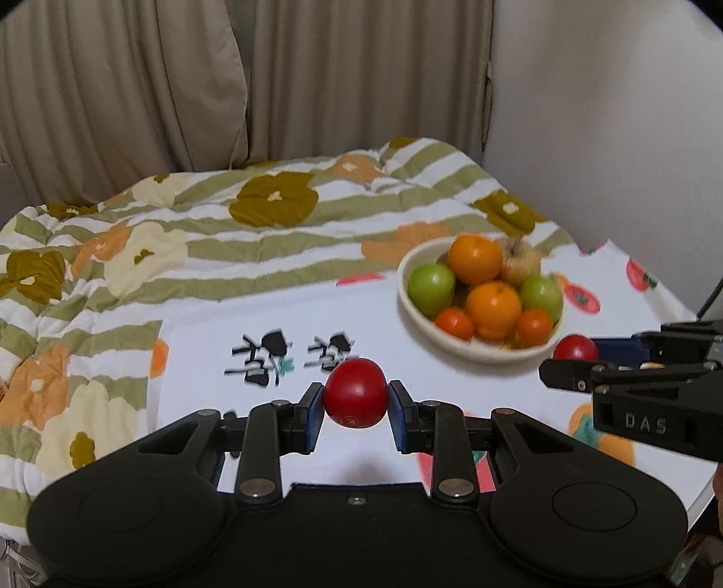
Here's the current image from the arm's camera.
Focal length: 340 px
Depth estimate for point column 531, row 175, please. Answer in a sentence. The camera sees point column 531, row 175 at a depth of 111.3 cm.
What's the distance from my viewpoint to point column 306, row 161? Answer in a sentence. The estimated depth of point column 306, row 161 from the camera is 118.3 cm.
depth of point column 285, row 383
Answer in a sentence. The range from the camera to point column 285, row 383 is 30.2 cm.
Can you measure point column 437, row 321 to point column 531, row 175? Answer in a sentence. Point column 437, row 321 and point column 531, row 175 sit about 114.3 cm from each other.
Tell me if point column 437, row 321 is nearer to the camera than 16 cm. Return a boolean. False
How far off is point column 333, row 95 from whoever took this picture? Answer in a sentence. The camera sees point column 333, row 95 at a depth of 110.0 cm.
